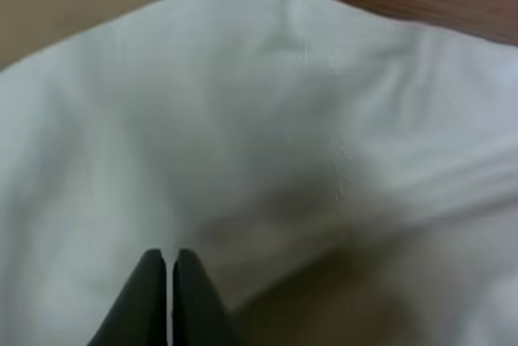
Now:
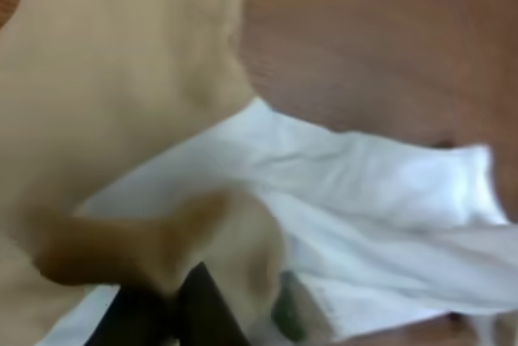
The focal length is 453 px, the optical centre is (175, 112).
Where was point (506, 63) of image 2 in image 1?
out of view
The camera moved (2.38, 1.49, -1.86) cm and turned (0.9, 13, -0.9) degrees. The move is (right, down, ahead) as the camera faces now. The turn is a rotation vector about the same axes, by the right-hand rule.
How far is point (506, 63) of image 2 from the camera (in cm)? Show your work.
In image 1: out of view, so can't triangulate
Depth by eye ≈ 31.7 cm
